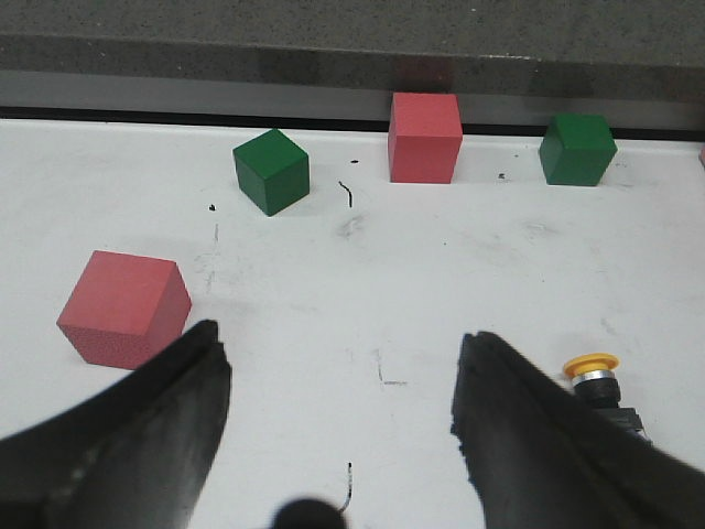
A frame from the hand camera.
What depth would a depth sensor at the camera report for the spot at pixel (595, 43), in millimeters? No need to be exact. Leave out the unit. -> 506
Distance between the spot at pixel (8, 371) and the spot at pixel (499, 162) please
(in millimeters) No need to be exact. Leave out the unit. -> 451
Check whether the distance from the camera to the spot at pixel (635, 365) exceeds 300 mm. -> yep
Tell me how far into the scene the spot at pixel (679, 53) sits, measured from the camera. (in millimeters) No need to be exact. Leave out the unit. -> 503
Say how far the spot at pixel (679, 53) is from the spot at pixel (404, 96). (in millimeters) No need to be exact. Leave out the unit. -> 257
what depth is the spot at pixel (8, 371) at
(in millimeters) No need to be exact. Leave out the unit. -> 383
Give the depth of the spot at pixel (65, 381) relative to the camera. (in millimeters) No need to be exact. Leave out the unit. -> 381
